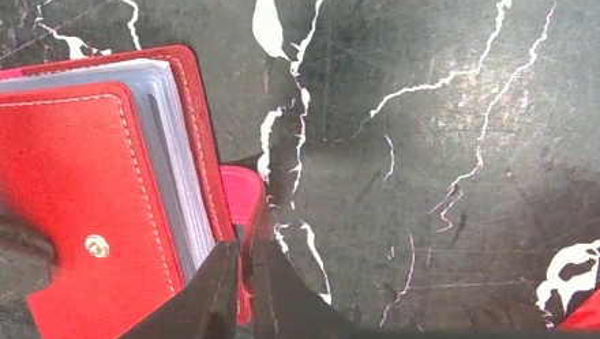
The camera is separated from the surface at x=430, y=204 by 19 centimeters.
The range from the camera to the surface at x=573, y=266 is 19 centimeters.
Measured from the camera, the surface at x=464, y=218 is 19 centimeters away.
